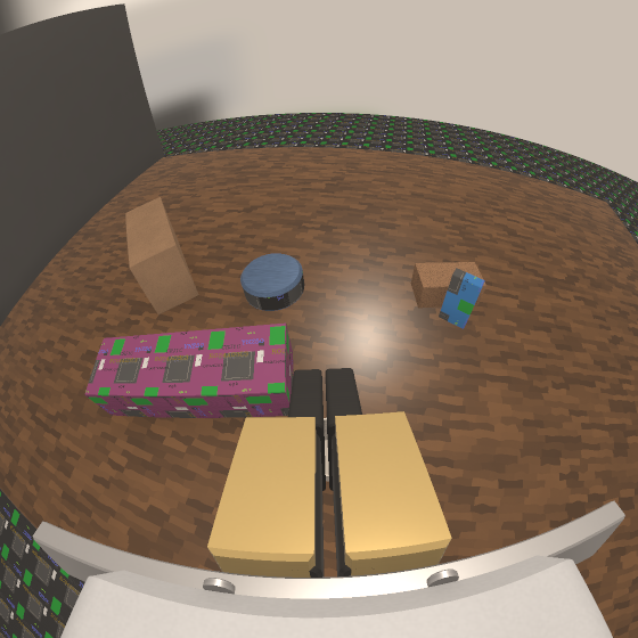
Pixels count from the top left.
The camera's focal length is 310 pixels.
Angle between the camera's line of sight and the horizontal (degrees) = 51 degrees
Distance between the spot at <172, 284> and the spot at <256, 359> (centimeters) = 19.9 centimetres
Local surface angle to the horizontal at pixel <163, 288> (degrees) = 90 degrees
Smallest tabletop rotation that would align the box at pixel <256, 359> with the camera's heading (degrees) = 89 degrees
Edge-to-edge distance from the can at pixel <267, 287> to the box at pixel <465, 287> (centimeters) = 18.4 centimetres
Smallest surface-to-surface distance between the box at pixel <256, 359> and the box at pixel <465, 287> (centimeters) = 19.2 centimetres
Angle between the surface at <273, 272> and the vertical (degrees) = 90 degrees
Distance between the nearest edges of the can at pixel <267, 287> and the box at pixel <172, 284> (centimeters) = 7.4 centimetres
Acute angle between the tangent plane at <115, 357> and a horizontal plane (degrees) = 0 degrees
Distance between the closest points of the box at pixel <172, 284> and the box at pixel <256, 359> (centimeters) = 8.0 centimetres
